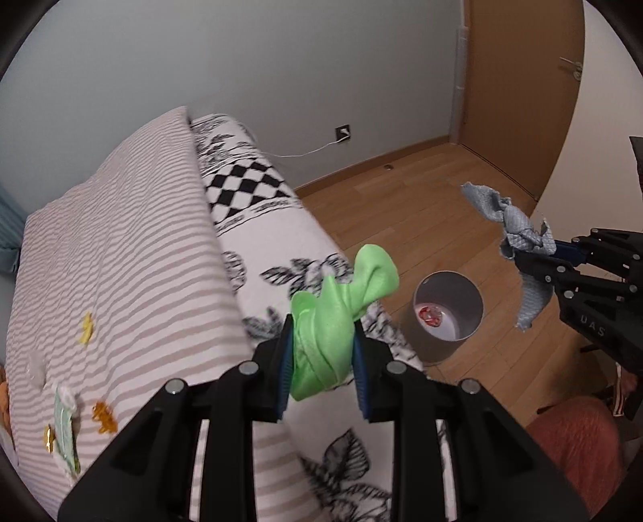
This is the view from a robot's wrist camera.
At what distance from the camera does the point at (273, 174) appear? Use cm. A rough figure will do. 48 cm
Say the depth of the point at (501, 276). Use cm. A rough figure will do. 88 cm
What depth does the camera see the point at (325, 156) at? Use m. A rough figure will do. 1.23 m
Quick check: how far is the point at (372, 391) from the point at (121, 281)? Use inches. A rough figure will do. 16 in
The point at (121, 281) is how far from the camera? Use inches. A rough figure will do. 11 in
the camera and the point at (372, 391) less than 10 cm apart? yes
